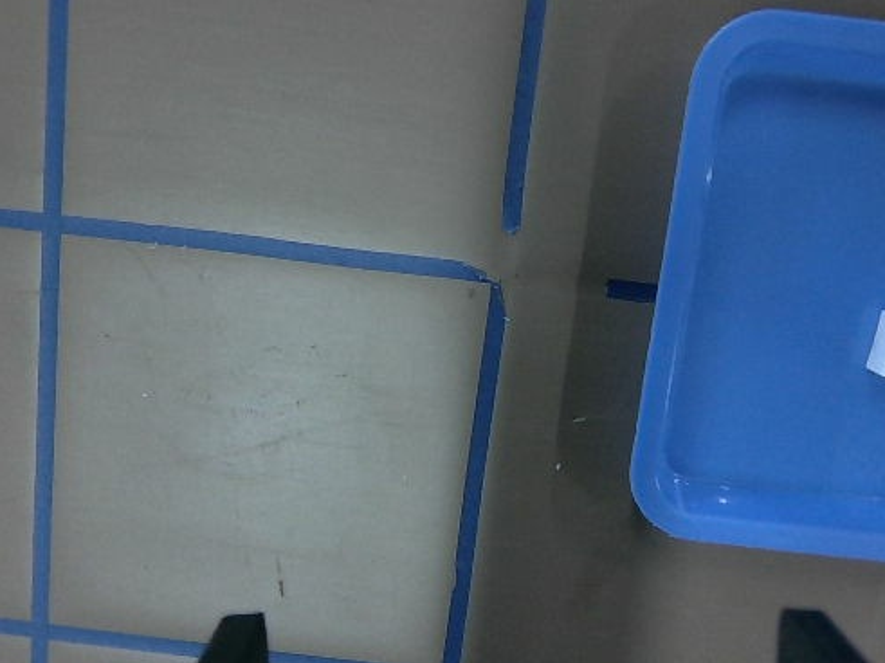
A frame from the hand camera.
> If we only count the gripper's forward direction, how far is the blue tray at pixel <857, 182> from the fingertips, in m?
The axial distance from the jaws to the blue tray at pixel <857, 182> is 0.281 metres.
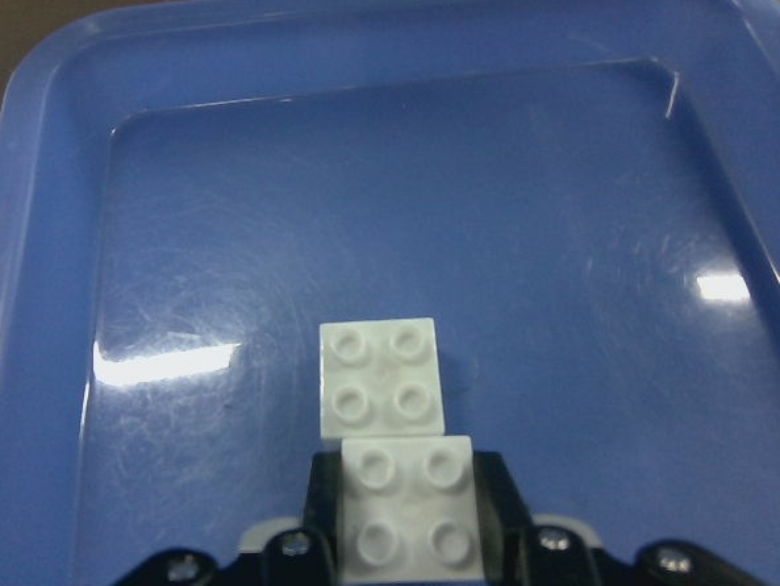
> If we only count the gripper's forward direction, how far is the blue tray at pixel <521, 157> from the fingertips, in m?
The axial distance from the jaws to the blue tray at pixel <521, 157> is 0.066 metres.
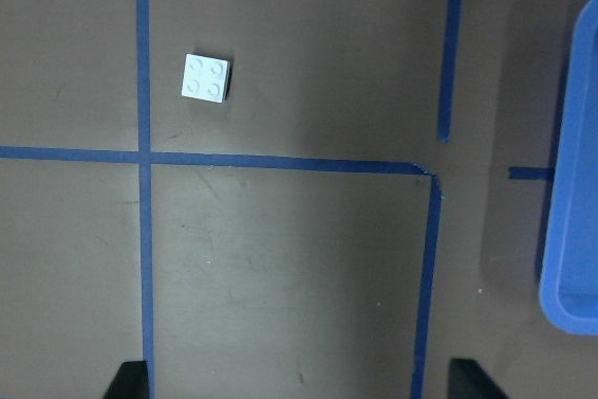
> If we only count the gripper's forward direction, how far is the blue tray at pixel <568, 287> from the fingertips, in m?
The axial distance from the jaws to the blue tray at pixel <568, 287> is 0.224 metres.
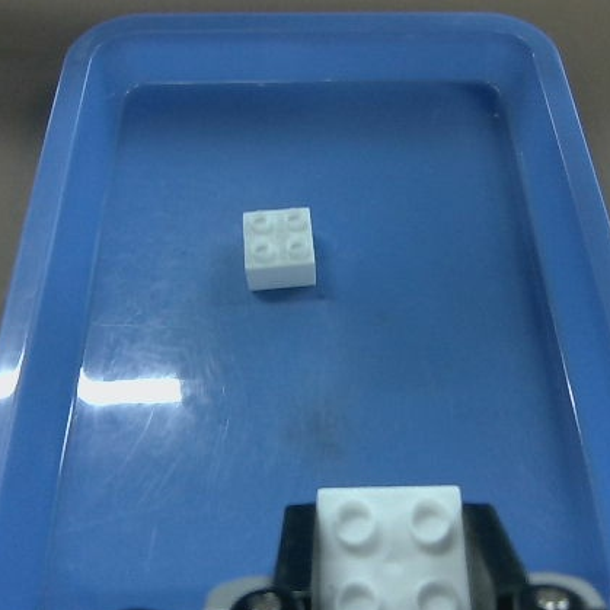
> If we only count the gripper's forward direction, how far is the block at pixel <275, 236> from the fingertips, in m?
The axial distance from the jaws to the block at pixel <275, 236> is 0.156 metres.
